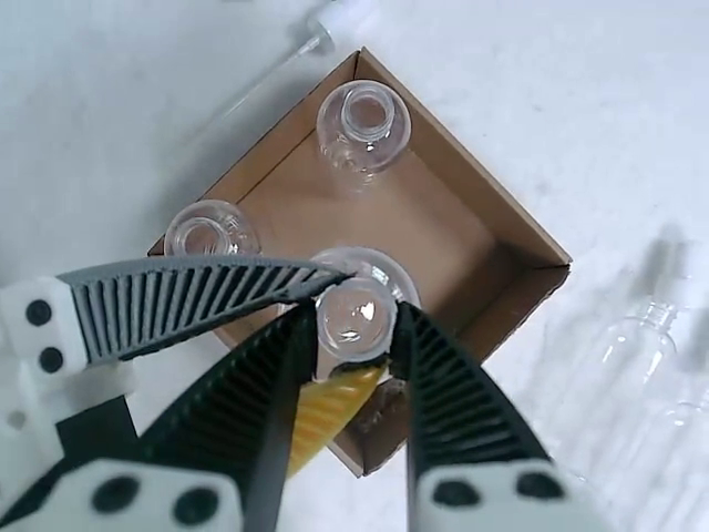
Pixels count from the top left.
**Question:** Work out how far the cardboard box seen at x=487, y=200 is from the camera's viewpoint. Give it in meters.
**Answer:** 0.287 m.

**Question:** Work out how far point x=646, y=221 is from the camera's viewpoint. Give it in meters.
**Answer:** 0.311 m.

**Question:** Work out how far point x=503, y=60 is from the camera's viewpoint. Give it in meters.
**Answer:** 0.310 m.

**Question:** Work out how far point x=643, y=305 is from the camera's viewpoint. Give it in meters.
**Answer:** 0.309 m.

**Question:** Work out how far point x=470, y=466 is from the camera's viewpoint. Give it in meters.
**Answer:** 0.079 m.

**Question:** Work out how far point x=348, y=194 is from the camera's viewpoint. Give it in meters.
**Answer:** 0.304 m.

